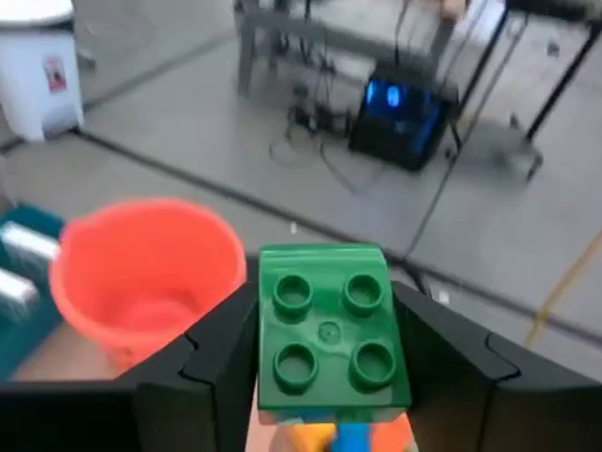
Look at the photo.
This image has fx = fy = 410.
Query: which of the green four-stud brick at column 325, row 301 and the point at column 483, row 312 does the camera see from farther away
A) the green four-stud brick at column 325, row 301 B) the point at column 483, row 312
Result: B) the point at column 483, row 312
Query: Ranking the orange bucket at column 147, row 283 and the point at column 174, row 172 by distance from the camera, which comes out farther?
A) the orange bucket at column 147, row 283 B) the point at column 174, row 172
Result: B) the point at column 174, row 172
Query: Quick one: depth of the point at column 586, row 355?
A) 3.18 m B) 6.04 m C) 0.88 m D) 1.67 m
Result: D) 1.67 m
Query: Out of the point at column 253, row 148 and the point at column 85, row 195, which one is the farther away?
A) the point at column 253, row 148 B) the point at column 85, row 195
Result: A) the point at column 253, row 148
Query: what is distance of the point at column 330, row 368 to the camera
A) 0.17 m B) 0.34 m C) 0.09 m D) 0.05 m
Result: C) 0.09 m
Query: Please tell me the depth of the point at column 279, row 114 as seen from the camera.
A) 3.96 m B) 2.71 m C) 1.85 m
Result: B) 2.71 m
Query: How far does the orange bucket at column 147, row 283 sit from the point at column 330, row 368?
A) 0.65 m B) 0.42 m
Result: B) 0.42 m
